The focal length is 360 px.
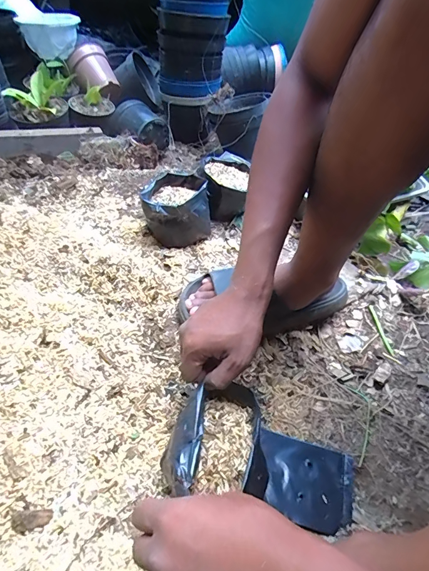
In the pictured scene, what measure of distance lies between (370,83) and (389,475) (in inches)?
17.47

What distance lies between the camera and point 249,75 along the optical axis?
3.868ft

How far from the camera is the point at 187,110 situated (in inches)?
41.99

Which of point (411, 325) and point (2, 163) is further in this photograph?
point (2, 163)

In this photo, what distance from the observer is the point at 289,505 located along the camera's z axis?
1.349 ft

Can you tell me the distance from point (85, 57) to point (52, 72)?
11.5cm

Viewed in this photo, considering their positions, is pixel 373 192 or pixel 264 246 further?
pixel 264 246

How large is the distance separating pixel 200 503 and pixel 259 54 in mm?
1316

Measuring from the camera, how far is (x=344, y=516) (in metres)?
0.409

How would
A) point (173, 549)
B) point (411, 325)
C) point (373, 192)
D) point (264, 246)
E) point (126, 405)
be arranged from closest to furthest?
point (173, 549) < point (373, 192) < point (264, 246) < point (126, 405) < point (411, 325)

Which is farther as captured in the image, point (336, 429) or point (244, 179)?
point (244, 179)

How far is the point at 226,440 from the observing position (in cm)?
35.6

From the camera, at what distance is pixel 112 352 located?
46.9 cm

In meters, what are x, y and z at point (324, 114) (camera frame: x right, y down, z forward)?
(0.110, -0.173, 0.364)

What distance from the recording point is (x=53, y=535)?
329 millimetres

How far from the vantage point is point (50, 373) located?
0.426 m

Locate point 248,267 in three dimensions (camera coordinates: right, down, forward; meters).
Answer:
(0.036, -0.020, 0.386)

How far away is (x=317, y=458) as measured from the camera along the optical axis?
45.0 centimetres

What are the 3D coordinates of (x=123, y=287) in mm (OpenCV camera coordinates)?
(-136, 2, 539)

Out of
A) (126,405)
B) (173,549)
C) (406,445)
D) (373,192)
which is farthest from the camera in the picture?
(406,445)

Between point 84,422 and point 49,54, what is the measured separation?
111.6 centimetres

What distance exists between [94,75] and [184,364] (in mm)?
1046

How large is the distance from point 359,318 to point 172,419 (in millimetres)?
371
